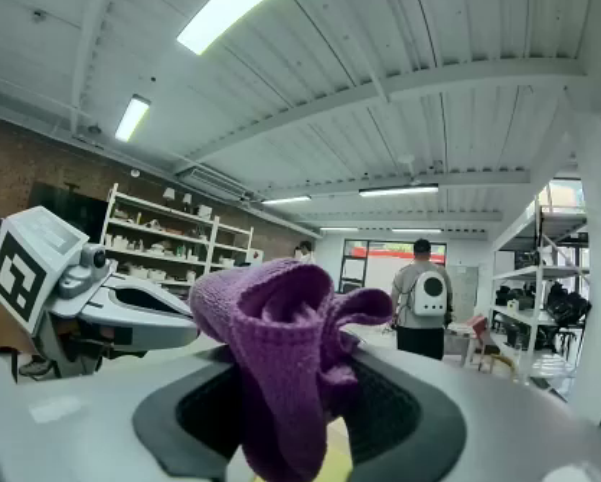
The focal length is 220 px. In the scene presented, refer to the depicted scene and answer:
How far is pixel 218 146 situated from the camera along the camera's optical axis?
2835 mm

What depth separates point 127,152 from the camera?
3260 mm

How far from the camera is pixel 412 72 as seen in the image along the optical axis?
135.5 centimetres

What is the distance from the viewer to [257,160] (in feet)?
11.27

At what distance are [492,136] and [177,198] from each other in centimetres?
484.7

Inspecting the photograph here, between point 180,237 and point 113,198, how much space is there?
1319mm

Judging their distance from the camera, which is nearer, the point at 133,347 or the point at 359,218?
the point at 133,347

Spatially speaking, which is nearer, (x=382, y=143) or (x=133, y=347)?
(x=133, y=347)

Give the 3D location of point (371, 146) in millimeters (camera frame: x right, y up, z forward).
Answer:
(929, 1237, 2626)

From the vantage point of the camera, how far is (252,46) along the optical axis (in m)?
1.39

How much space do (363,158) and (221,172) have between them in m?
2.71

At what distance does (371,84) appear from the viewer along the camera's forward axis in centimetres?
157.8

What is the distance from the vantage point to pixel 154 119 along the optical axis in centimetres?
236.0

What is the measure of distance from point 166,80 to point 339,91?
1.79 metres

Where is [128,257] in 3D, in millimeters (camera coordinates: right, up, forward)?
(-2958, -305, 3168)

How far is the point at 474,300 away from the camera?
4.71 m

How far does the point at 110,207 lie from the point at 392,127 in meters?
3.99

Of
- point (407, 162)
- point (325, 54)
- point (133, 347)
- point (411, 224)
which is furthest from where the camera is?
point (411, 224)

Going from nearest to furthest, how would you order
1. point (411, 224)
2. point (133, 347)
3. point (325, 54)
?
1. point (133, 347)
2. point (325, 54)
3. point (411, 224)

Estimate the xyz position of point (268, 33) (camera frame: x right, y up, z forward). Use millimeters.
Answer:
(-244, 1591, 1265)

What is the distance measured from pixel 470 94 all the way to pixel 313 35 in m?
1.46

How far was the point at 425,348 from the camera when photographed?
72.17 inches
